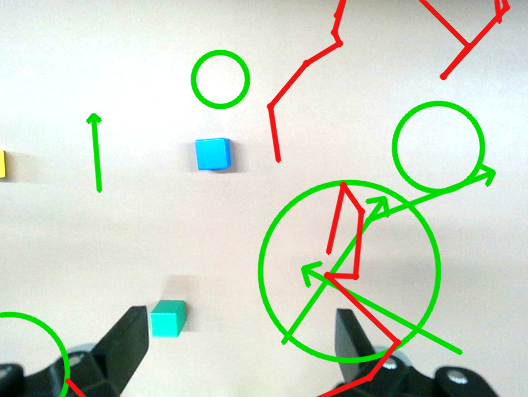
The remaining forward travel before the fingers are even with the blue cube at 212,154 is 37.2 centimetres.
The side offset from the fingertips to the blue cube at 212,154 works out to 7.3 centimetres to the left.
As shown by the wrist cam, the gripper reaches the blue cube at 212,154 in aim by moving up.
